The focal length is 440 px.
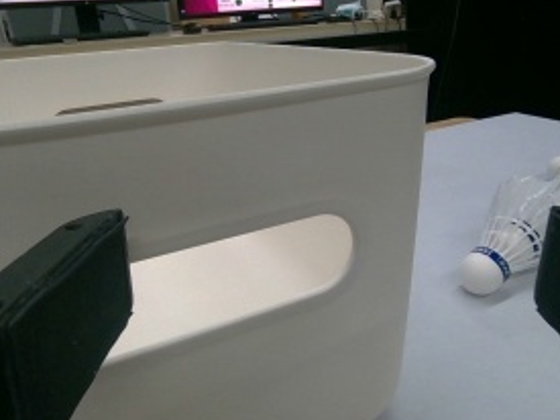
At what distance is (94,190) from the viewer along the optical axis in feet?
0.33

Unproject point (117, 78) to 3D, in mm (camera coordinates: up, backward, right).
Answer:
(96, -322, -119)

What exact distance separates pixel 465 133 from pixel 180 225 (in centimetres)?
56.7

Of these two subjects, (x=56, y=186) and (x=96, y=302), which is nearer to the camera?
(x=96, y=302)

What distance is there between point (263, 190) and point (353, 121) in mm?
33

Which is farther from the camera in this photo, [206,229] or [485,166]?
[485,166]

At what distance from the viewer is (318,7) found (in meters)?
1.83

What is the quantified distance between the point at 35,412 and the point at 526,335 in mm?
244

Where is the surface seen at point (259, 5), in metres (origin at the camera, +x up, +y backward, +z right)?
(0.823, -1.755, -0.082)

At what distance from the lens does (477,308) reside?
25.8 cm

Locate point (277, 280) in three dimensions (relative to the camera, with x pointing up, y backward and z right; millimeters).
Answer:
(-45, -286, -1)

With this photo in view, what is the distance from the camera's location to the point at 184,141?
104 millimetres

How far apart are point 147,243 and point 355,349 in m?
0.09

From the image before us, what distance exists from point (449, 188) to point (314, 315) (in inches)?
12.87

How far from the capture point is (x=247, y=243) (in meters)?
0.33

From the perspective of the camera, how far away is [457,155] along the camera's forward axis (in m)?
0.52

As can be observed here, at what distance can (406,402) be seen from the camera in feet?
0.66

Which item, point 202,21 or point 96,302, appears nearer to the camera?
point 96,302

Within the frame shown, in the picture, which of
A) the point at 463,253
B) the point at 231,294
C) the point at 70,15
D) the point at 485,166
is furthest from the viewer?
the point at 70,15

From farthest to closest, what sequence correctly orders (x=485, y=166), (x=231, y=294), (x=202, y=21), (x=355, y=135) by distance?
(x=202, y=21)
(x=485, y=166)
(x=231, y=294)
(x=355, y=135)

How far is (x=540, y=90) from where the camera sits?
4.060 ft

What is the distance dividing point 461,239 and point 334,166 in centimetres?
24.4

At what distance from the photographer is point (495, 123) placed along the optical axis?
24.94 inches
